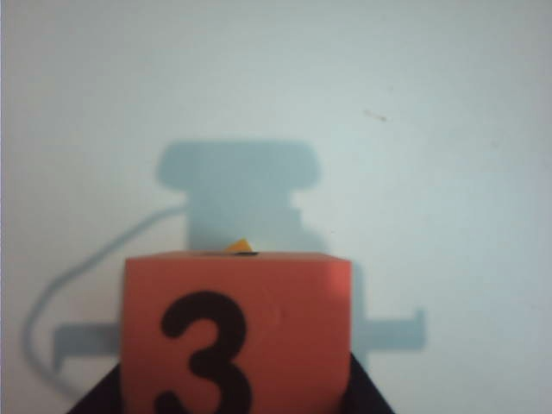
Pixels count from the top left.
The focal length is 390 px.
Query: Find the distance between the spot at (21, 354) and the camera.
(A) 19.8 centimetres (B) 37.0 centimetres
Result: A
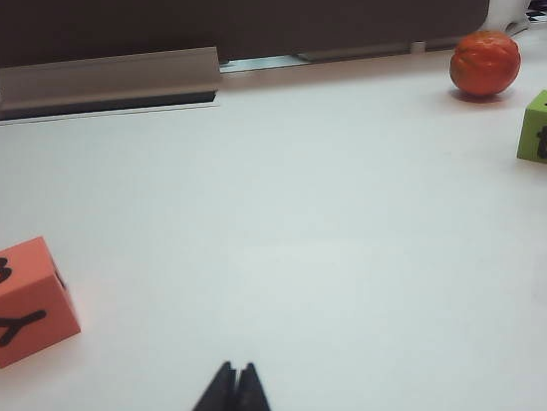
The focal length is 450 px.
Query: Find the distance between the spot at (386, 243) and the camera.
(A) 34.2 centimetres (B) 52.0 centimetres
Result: A
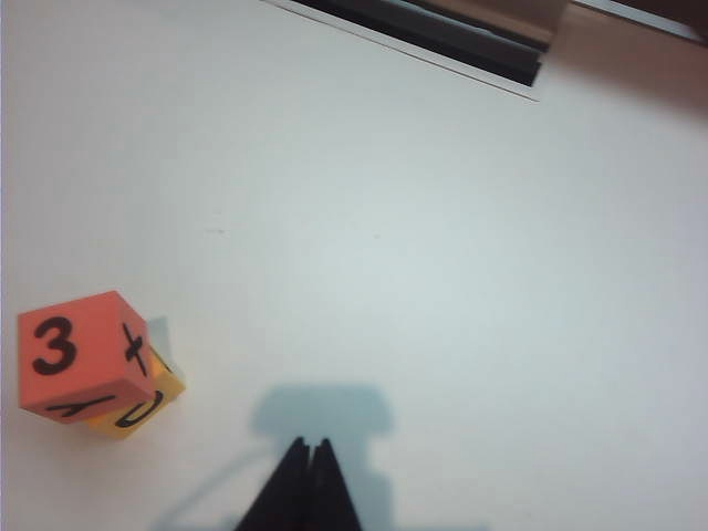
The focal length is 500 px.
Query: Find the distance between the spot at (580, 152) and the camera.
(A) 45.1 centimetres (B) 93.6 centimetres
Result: A
